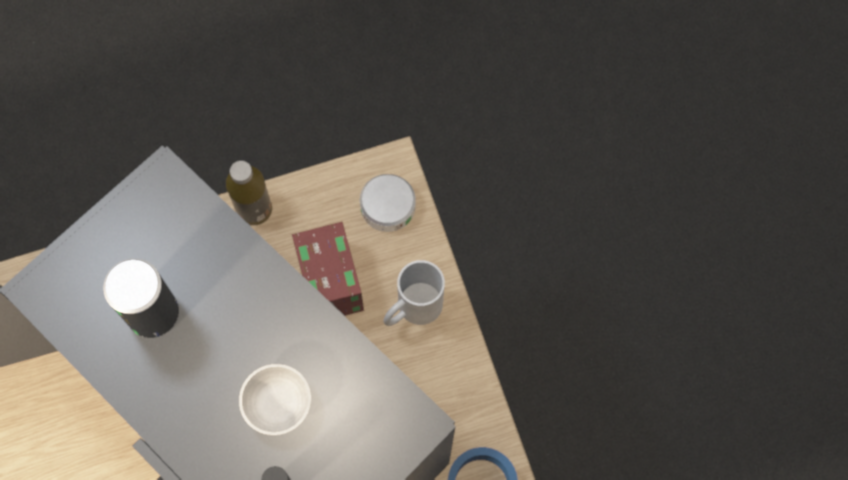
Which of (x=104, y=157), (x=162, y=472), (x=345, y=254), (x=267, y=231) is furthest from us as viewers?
(x=104, y=157)

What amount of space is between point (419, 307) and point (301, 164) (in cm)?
116.2

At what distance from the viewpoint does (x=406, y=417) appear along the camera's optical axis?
147.8 centimetres

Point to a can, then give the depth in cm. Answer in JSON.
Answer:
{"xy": [387, 202], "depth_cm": 184.7}

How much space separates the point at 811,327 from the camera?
106.62 inches

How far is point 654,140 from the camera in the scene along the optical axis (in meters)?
2.853

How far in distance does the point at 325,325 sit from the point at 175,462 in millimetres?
243

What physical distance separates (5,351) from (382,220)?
1.881 ft

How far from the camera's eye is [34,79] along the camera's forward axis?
289.4cm

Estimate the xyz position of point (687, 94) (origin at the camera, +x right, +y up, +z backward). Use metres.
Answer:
(0.624, 0.345, -2.892)

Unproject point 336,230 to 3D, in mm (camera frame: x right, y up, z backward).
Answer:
(-127, 14, -1768)

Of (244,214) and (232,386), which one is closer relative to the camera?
(232,386)

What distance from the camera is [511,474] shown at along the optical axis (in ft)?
5.586

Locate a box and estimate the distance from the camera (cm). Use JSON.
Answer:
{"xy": [330, 266], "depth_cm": 175.0}

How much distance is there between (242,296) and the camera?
152.6cm

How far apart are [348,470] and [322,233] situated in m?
0.424

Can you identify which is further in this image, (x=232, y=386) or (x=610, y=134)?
(x=610, y=134)

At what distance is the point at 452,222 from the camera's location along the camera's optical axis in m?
2.784

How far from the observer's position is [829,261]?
9.051 feet
